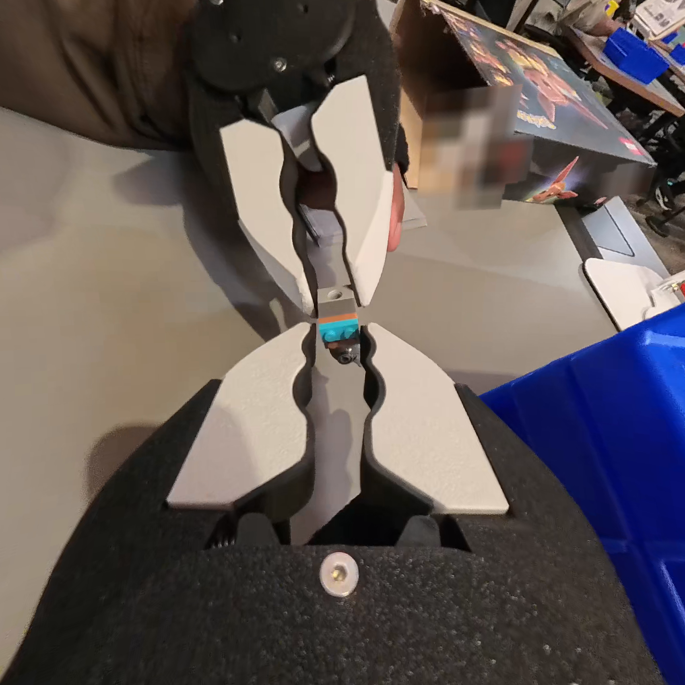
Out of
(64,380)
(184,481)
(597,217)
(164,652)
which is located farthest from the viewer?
(597,217)

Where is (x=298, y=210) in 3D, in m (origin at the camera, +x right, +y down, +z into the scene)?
(-0.036, -0.107, 0.264)

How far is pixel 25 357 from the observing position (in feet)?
0.50

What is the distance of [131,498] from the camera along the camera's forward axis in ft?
0.20

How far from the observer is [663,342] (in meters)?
0.11

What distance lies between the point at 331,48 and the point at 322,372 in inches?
6.16

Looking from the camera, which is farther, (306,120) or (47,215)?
(47,215)

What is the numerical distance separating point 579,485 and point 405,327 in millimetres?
150

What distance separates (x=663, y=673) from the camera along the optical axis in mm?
92

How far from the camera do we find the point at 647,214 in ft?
10.07

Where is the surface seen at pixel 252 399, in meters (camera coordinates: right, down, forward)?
(-0.025, 0.015, 0.087)

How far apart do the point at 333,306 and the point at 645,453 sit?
0.12 m

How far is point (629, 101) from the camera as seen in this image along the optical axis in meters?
1.93

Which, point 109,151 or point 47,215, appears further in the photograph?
point 109,151

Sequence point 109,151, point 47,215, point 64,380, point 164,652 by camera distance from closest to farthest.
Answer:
1. point 164,652
2. point 64,380
3. point 47,215
4. point 109,151

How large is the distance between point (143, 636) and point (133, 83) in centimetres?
28.5

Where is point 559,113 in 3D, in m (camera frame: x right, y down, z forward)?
(0.247, -0.262, 0.379)

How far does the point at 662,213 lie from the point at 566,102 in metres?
4.08

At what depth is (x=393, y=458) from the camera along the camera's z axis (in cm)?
7.3

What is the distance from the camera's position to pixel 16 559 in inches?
4.79

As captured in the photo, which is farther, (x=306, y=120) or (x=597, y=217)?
(x=597, y=217)

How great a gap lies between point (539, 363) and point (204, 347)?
27.0 cm

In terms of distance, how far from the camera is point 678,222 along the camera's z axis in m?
3.28
